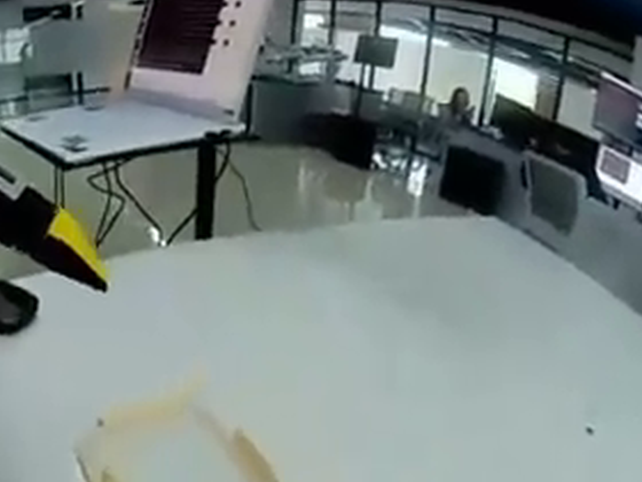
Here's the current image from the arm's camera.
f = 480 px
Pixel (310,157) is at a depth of 5.0 m.
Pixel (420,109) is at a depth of 5.4 m.
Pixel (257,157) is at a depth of 4.5 m.
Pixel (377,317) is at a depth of 0.5 m.
